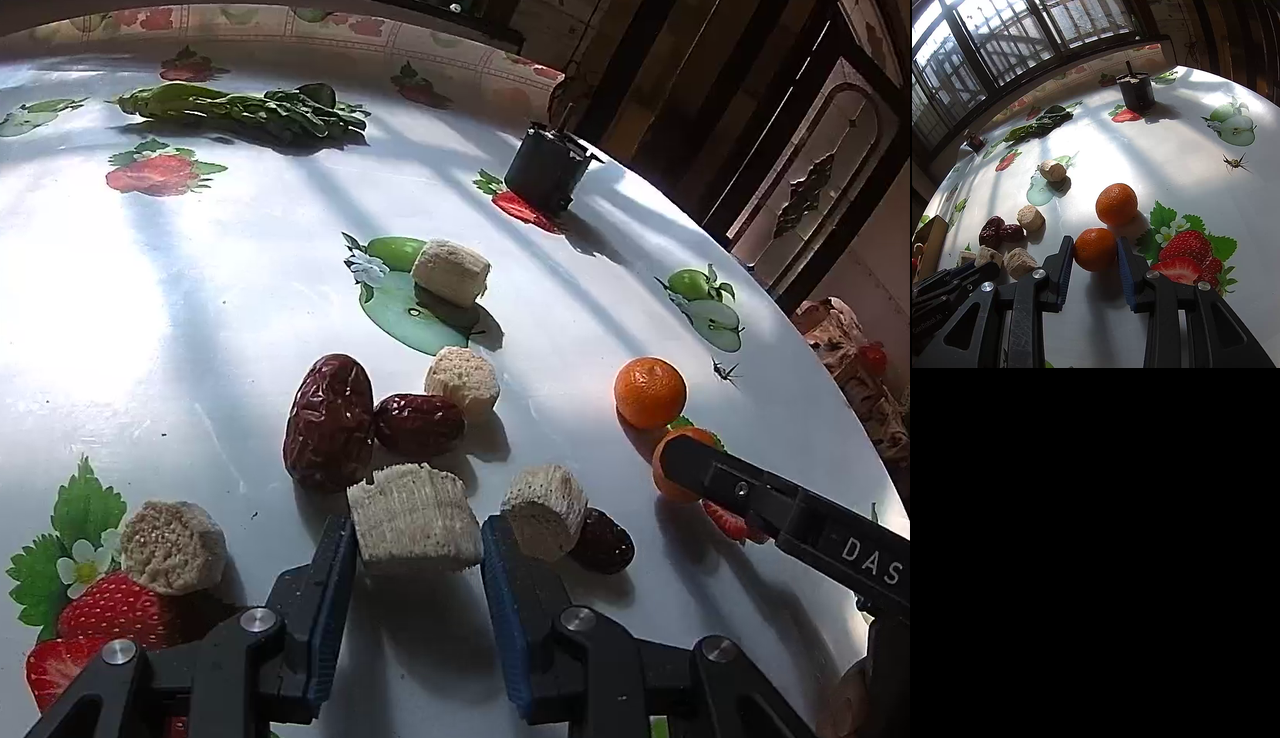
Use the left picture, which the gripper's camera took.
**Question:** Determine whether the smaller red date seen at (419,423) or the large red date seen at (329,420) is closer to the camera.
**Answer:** The large red date is nearer.

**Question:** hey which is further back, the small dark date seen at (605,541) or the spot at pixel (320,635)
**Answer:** The small dark date seen at (605,541) is the farther one.

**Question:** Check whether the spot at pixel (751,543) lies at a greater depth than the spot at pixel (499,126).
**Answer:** no

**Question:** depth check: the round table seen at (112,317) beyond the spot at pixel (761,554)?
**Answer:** no

